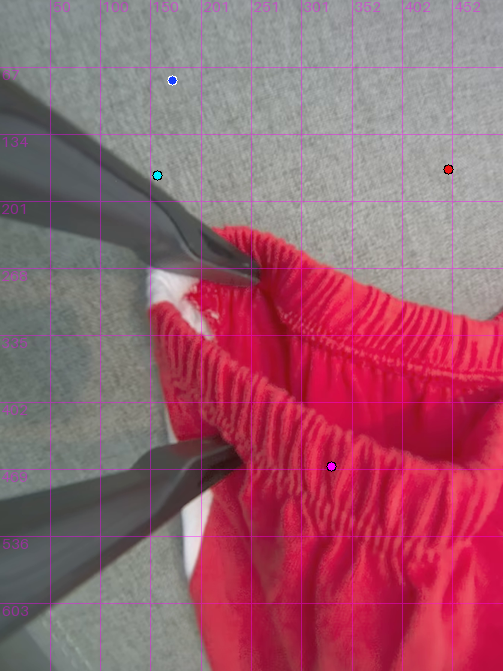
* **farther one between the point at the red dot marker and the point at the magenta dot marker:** The point at the red dot marker
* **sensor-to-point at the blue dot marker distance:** 3.8in
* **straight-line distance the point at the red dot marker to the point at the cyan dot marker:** 3.7in
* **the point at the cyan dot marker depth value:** 3.9in
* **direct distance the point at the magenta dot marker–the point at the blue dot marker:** 4.0in
